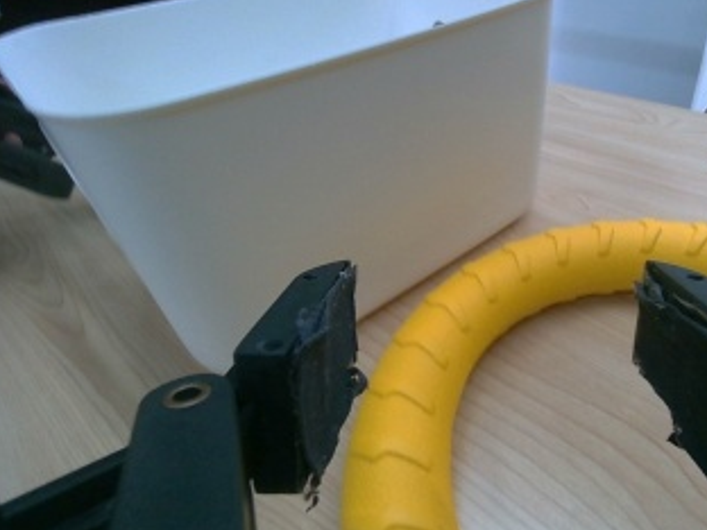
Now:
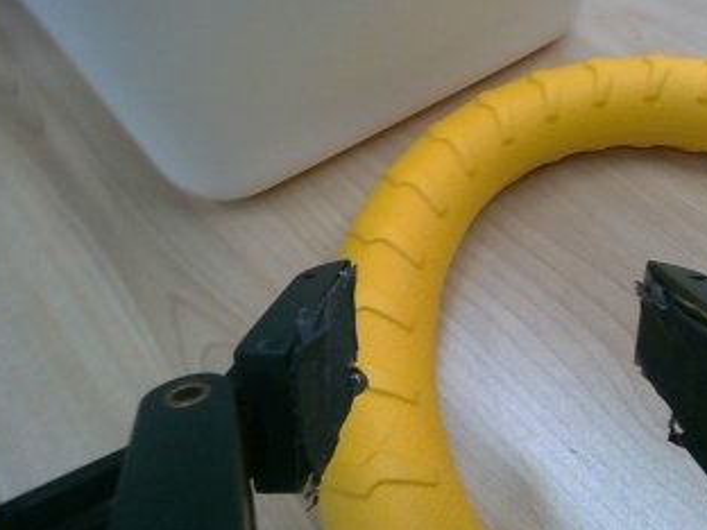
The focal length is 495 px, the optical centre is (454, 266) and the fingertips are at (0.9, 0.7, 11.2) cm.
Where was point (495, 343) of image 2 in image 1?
[506, 482]
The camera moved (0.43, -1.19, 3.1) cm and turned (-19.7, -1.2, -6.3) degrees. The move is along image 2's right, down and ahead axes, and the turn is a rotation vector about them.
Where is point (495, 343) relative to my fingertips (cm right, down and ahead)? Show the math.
Same point in image 1: (506, 482)
Lens distortion: small
With the camera's turn undone = (506, 482) rotated by (19.7, 1.2, 6.3) degrees = (499, 305)
Shift in y = 305 - 343 = -38 px
Pixels from centre = 305 - 266 = 39 px
Depth = (focal length * move down - pixels from centre * move ahead) / shift = (495 * (-1.19) - 39 * 3.1) / (-38) = (-589.05 - 120.9) / (-38) = -709.95 / (-38) = 18.7 cm
Right of the camera = (x - centre x) * depth / focal length = (495 - 454) * 18.7 / 495 = 1.5 cm
Down from the camera = (y - centre y) * depth / focal length = (343 - 266) * 18.7 / 495 = 2.9 cm
Offset = (right, down, depth) - fingertips = (1.5, 2.9, 18.7) - (0.9, 0.7, 11.2) = (0.6, 2.2, 7.5) cm
If I closed now, would that point be between the fingertips? no
